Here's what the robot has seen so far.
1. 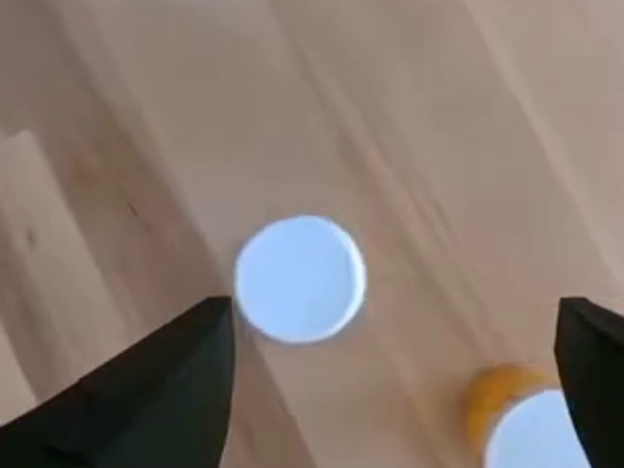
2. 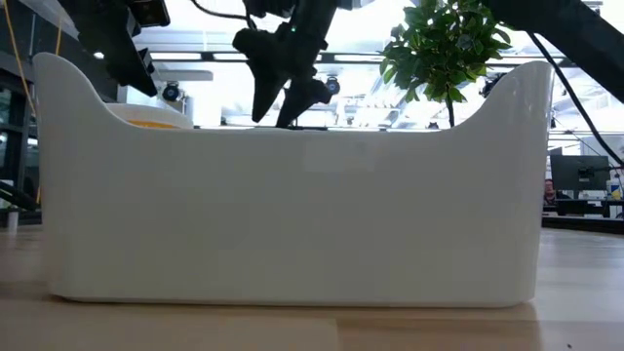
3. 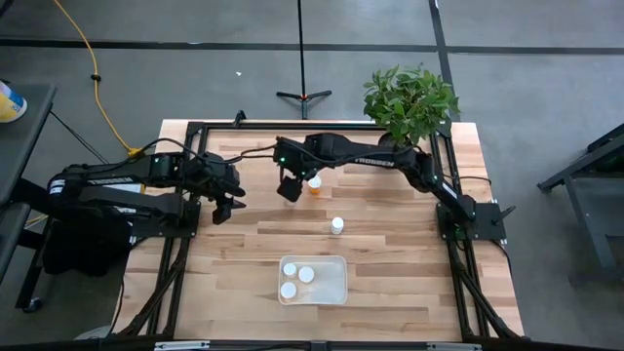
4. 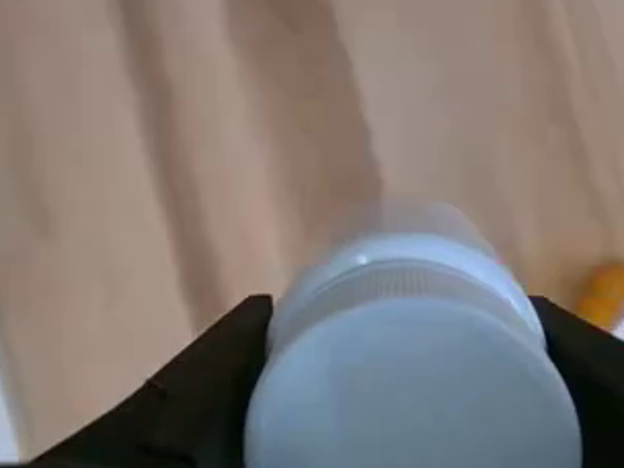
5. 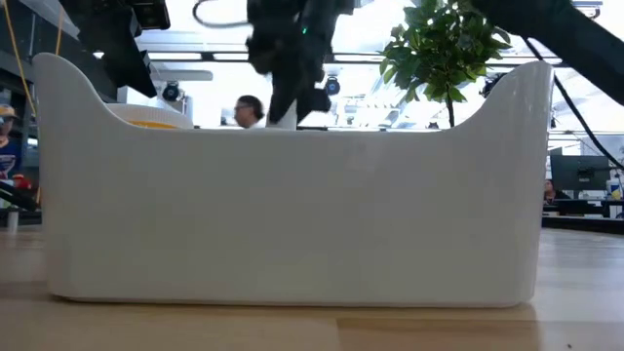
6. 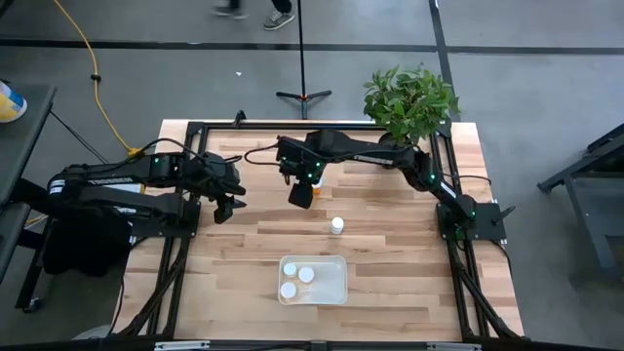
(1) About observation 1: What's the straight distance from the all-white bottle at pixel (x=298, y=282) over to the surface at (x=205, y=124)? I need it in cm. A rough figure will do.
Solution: 10 cm.
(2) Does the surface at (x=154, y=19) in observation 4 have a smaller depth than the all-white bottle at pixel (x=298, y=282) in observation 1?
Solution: No.
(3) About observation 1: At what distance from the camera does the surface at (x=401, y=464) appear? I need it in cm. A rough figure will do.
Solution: 26 cm.
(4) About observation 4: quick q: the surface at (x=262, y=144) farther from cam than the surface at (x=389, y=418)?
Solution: Yes.
